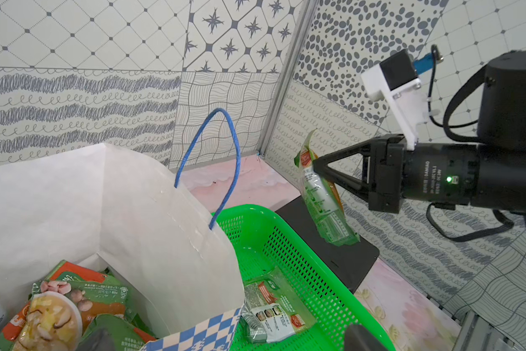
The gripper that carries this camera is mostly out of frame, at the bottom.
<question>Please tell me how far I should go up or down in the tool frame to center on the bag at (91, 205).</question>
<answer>11.5 centimeters down</answer>
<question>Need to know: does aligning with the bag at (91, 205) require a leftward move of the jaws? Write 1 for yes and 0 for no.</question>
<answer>1</answer>
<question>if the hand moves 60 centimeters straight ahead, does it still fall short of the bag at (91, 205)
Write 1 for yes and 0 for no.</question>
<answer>0</answer>
